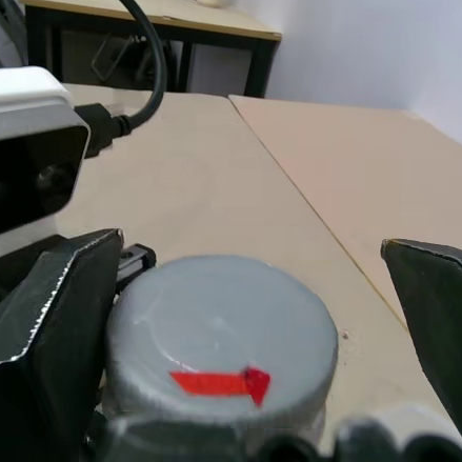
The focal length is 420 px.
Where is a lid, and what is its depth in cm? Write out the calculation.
Location: (221, 348)
Edges: (109, 325), (333, 371)
Span in pixels = √((333 − 109)² + (371 − 325)²) = 229 px
True span ≈ 4.1 cm
Distance from the camera = focal length × true span / span in pixels = 420 × 4.1 / 229 = 7.5 cm
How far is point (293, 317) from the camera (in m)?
0.083
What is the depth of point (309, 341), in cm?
7.9
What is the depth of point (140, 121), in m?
0.176
